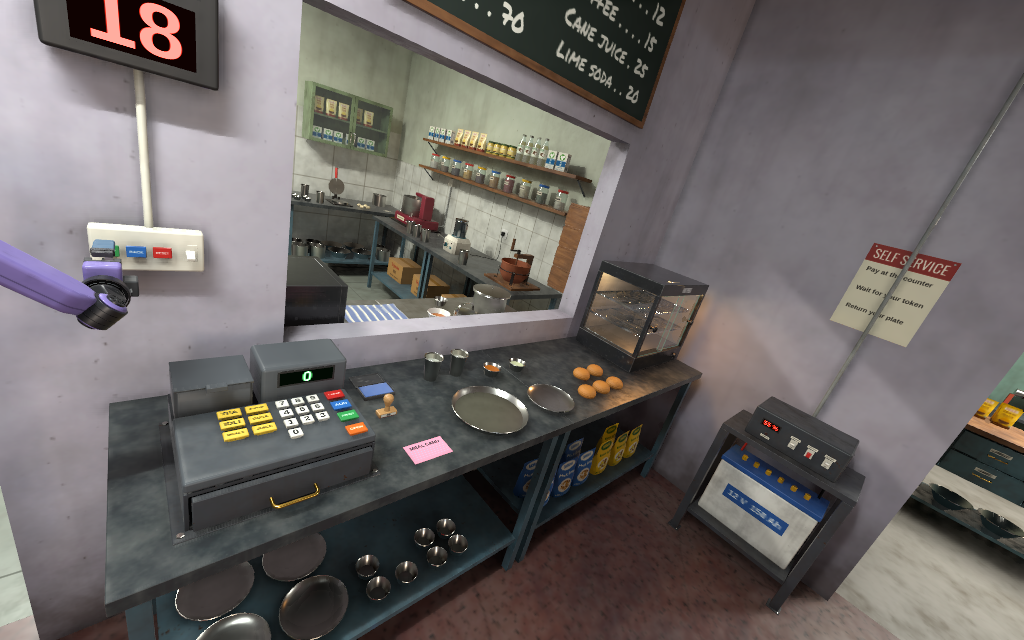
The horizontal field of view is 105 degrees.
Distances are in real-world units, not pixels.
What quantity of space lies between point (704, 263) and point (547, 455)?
1613 mm

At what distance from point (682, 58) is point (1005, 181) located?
1.394 metres

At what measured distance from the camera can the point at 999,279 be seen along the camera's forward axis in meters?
1.595

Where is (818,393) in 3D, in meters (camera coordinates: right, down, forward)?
(1.587, 0.381, 2.046)

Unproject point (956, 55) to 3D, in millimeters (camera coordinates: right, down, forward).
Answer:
(1847, -1099, 1641)

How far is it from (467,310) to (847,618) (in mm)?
2483

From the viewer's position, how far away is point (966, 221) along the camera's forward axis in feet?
5.409

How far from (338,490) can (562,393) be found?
3.157 ft

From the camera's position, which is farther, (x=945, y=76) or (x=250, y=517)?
(x=945, y=76)

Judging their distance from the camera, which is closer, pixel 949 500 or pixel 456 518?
pixel 456 518

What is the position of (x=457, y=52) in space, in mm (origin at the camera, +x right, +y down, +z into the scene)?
(-170, -836, 1234)

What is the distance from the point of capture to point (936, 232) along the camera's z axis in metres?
1.712

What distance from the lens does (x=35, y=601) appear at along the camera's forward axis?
1119 mm

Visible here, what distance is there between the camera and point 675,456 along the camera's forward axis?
2622 millimetres

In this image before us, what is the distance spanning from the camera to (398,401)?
4.445 feet

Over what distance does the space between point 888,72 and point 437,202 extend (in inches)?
145.60

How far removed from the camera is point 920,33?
171.1 cm

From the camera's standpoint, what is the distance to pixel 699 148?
94.36 inches

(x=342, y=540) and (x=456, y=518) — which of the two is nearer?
(x=342, y=540)

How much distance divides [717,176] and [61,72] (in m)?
2.635

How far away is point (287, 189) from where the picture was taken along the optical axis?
3.586 ft

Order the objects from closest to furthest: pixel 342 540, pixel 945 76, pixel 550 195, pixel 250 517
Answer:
pixel 250 517 < pixel 342 540 < pixel 945 76 < pixel 550 195

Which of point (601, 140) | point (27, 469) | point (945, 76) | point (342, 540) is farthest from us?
point (601, 140)
